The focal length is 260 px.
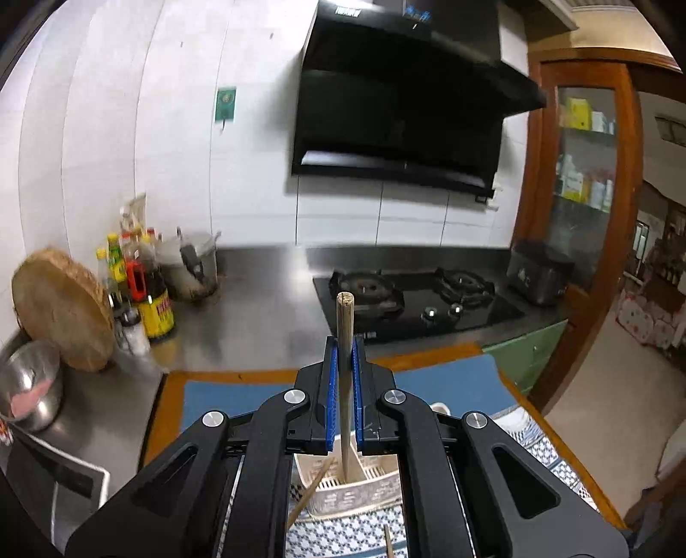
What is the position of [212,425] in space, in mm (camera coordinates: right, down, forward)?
(-41, 46, 65)

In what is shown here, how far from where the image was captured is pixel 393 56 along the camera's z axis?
1.926ft

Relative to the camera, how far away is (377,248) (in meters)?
1.072

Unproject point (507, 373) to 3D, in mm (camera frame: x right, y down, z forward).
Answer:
(649, 383, 867)

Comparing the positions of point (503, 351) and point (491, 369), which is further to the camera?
point (503, 351)

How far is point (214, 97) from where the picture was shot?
2.254 ft

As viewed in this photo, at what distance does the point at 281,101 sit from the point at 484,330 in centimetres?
104.6

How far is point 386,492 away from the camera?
0.840ft

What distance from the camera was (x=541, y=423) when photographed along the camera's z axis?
15.14 inches

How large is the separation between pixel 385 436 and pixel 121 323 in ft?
2.259

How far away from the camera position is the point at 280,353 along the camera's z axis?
1.990 ft

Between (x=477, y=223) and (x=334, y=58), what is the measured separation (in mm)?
986

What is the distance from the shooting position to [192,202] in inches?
32.57

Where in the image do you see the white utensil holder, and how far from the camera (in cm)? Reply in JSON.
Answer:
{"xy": [355, 489], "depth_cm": 21.3}

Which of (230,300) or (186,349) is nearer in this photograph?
(186,349)

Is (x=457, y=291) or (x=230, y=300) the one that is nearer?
(x=230, y=300)

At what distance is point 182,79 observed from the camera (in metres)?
0.611

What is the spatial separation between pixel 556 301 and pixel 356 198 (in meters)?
0.997

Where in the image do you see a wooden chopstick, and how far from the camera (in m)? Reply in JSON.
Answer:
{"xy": [345, 326], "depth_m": 0.111}
